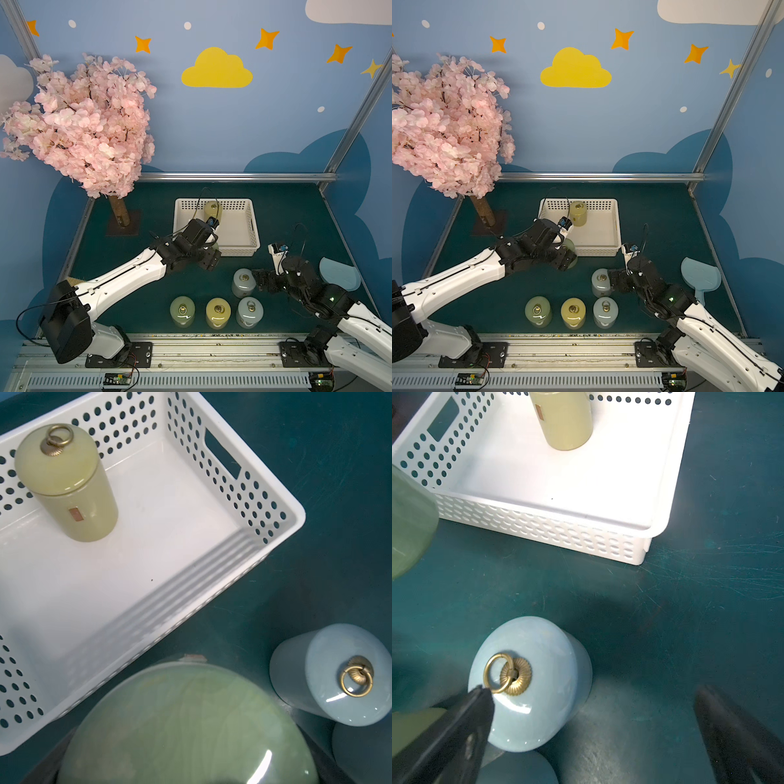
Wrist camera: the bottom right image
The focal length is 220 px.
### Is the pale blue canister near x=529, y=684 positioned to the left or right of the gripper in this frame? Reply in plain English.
The pale blue canister near x=529, y=684 lies to the gripper's left.

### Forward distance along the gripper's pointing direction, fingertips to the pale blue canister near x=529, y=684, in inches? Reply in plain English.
The fingertips would draw even with the pale blue canister near x=529, y=684 after a forward move of 1.6 inches.

